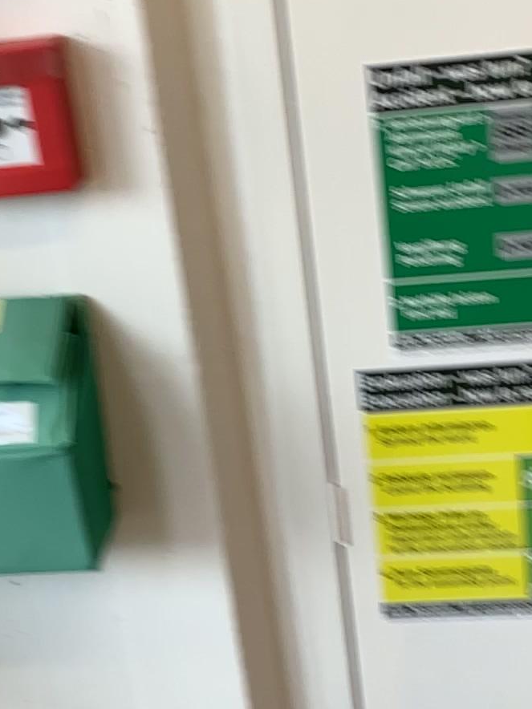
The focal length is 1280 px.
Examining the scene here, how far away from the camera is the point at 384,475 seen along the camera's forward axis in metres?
1.30

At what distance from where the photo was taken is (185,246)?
3.89ft

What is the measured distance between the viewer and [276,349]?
1.25m

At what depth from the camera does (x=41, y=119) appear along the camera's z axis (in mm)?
1107

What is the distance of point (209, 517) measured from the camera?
1.29 metres

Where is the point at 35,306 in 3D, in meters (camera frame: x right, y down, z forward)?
(-0.21, -0.04, 1.19)

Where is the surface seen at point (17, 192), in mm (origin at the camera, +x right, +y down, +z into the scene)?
(-225, -146, 1150)

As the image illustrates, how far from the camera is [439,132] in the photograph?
3.75 ft

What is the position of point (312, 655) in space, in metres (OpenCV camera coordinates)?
(0.05, 0.32, 1.40)

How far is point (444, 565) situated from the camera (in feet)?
4.38

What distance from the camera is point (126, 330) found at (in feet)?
3.98

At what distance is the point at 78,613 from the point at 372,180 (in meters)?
0.55

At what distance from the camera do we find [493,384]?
1246 millimetres
